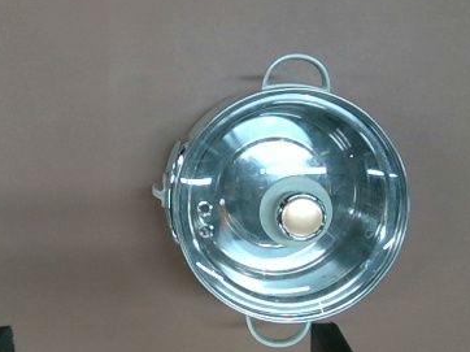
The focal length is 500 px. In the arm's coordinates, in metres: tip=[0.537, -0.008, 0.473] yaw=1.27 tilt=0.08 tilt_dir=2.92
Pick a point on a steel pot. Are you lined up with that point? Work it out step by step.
Steel pot: pixel (281, 192)
Going straight down, the gripper lands at: (185, 193)
Offset right in the image ~ 0.092 m
Offset up in the image ~ 0.007 m
Image right, in the arm's axes = (cos(yaw), sin(yaw)) = (cos(1.27), sin(1.27)) = (0.296, 0.955)
Image up, in the arm's axes = (-sin(yaw), cos(yaw)) = (-0.955, 0.296)
Move = offset right * image right + offset up * image up = 0.092 * (0.296, 0.955) + 0.007 * (-0.955, 0.296) = (0.021, 0.090) m
Target = tip + move = (0.537, -0.008) + (0.021, 0.090) = (0.558, 0.082) m
Distance to move = sqrt(0.021**2 + 0.090**2) = 0.092 m
Lined up (within 0.02 m)? 0.092 >= 0.02, so no
